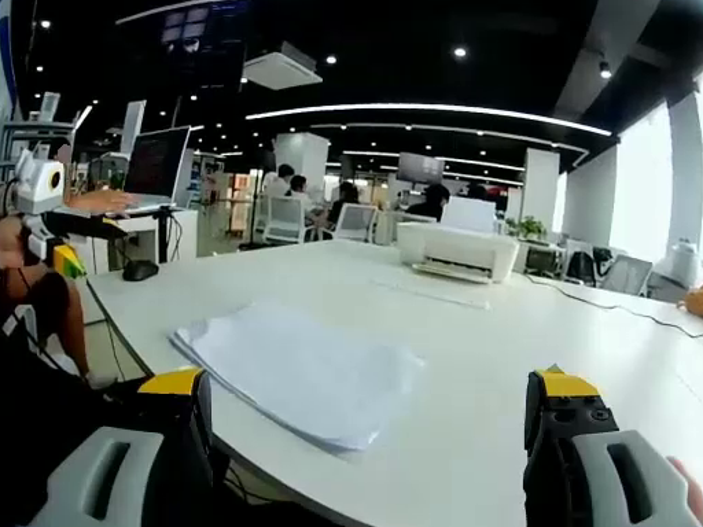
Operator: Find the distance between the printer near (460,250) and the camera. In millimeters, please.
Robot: 918 mm or so.
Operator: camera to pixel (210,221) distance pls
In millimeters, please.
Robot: 4613 mm.
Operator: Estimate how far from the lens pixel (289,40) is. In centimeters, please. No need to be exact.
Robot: Close to 258 cm.
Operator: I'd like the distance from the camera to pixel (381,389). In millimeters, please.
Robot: Looks like 309 mm.
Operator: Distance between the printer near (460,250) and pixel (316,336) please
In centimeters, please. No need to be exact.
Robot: It comes to 67 cm.
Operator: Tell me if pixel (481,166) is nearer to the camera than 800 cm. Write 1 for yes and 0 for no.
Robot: 1
